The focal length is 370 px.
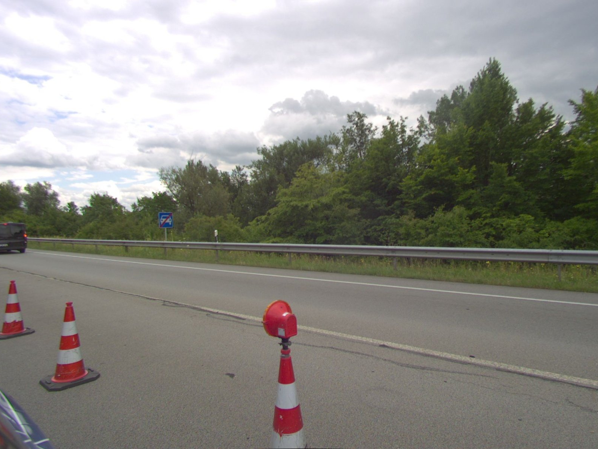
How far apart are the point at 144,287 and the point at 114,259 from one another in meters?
10.2

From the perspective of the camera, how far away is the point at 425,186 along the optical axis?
54.5 ft

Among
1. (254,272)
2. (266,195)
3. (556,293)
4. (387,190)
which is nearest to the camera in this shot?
(556,293)

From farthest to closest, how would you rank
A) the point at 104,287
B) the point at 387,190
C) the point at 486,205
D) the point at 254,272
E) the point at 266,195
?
the point at 266,195 > the point at 387,190 > the point at 486,205 > the point at 254,272 > the point at 104,287

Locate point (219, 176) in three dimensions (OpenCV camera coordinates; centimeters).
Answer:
(-1546, -915, 7357)

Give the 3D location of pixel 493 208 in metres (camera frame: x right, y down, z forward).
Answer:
(7.80, -0.60, 14.75)

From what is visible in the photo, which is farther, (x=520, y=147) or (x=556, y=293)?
(x=520, y=147)

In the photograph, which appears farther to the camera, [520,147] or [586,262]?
[520,147]

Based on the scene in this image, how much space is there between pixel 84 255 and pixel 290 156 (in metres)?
58.9

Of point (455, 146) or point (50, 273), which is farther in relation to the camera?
point (455, 146)

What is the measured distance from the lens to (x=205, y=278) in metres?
11.0

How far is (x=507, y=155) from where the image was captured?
18.7 m

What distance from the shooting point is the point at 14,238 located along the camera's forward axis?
23.2 meters

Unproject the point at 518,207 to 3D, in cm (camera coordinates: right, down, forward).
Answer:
(924, -69, 1544)

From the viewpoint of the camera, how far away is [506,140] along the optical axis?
57.9ft

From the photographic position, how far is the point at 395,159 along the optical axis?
19337mm

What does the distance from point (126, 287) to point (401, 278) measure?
714cm

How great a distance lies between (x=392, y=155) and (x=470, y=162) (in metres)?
3.56

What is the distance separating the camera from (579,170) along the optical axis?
522 inches

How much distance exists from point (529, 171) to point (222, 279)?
1371 centimetres

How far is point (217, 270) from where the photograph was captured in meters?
12.8

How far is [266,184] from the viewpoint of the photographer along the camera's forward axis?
6496 centimetres

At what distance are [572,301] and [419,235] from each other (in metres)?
7.53
